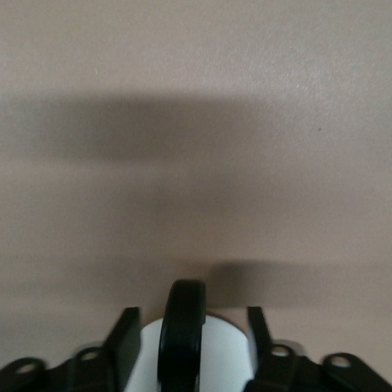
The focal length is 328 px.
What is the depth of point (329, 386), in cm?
10.1
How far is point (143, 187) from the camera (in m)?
0.171
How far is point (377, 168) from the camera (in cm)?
16.4
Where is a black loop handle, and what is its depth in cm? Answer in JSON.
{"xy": [183, 333], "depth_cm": 13.2}
